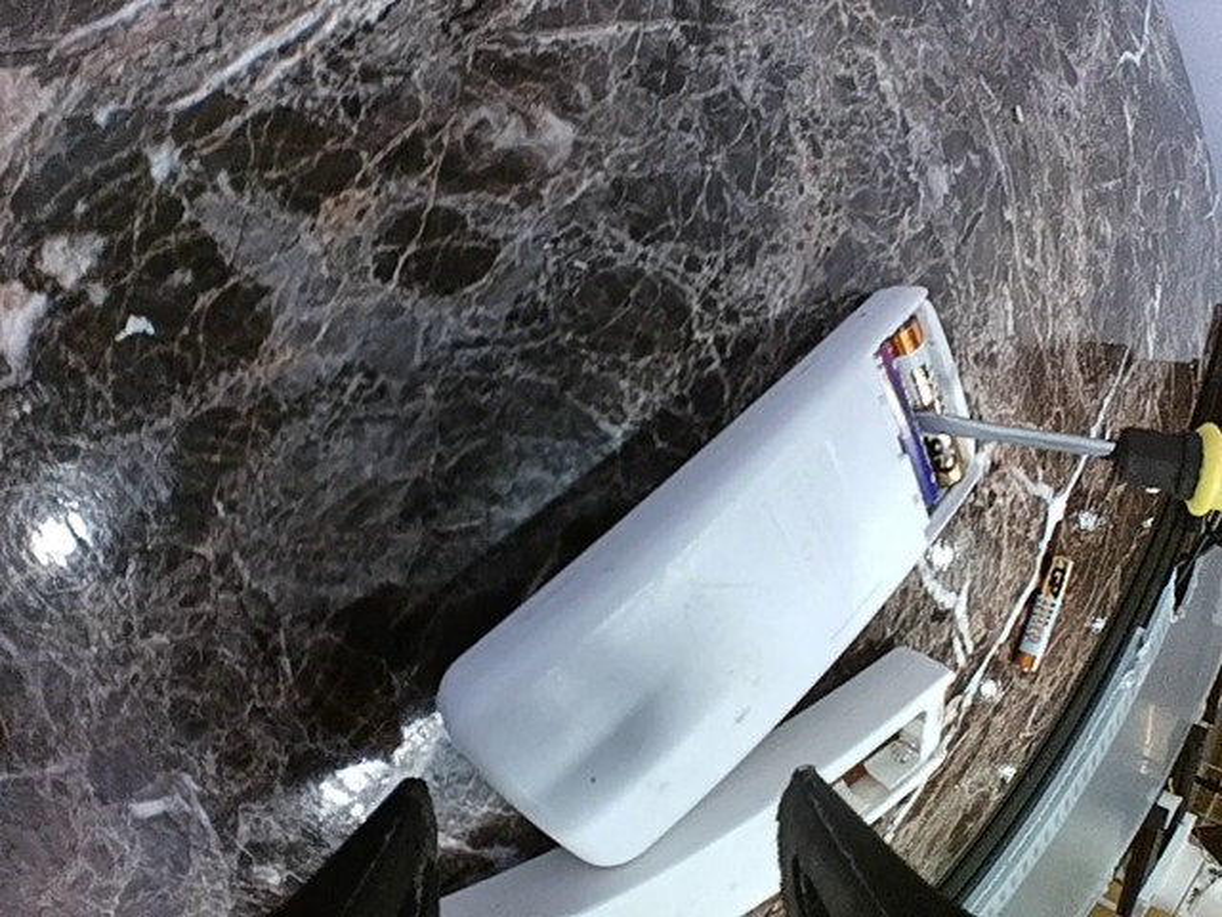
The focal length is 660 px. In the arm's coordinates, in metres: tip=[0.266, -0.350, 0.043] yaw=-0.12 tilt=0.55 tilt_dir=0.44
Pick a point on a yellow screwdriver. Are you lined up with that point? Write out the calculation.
Yellow screwdriver: at (1142, 453)
Going straight down, the gripper lands at: (585, 779)
Gap right in the picture ≈ 0.103 m
Gap up in the picture ≈ 0.052 m
Picture right, in the arm's axes = (cos(yaw), sin(yaw)) = (cos(-0.12), sin(-0.12)) = (0.993, -0.120)
Picture up, in the arm's axes = (-sin(yaw), cos(yaw)) = (0.120, 0.993)
Move = gap right × picture right + gap up × picture up = 0.103 × (0.993, -0.120) + 0.052 × (0.120, 0.993) = (0.109, 0.039) m
New position = tip + move = (0.266, -0.350) + (0.109, 0.039) = (0.375, -0.311) m
Distance to move = √(0.109² + 0.039²) = 0.116 m
Lined up (within 0.02 m)? 0.116 ≥ 0.02, so no
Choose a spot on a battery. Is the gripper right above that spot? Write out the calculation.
Battery: at (1037, 635)
Going straight down, the gripper lands at: (585, 779)
Gap right in the picture ≈ 0.186 m
Gap up in the picture ≈ -0.026 m (measured in the arm's xy plane; from this camera angle, the point appears above the landing spot)
Picture right, in the arm's axes = (cos(yaw), sin(yaw)) = (cos(-0.12), sin(-0.12)) = (0.993, -0.120)
Picture up, in the arm's axes = (-sin(yaw), cos(yaw)) = (0.120, 0.993)
Move = gap right × picture right + gap up × picture up = 0.186 × (0.993, -0.120) + (-0.026) × (0.120, 0.993) = (0.182, -0.048) m
New position = tip + move = (0.266, -0.350) + (0.182, -0.048) = (0.448, -0.398) m
Distance to move = √(0.182² + (-0.048)²) = 0.188 m
Lined up (within 0.02 m)? 0.188 ≥ 0.02, so no
